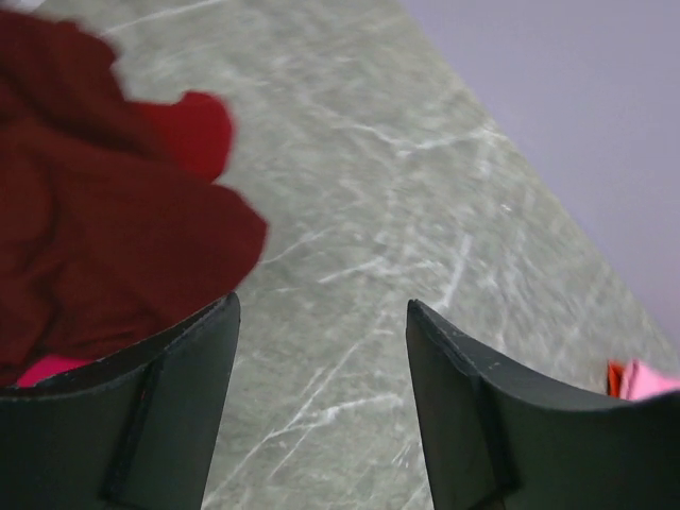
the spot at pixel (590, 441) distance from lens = 0.05 metres.
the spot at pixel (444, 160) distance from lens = 0.52 metres.
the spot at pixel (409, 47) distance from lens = 0.50 metres.
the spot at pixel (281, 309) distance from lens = 0.39 metres.
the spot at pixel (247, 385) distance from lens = 0.37 metres.
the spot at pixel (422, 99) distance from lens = 0.51 metres.
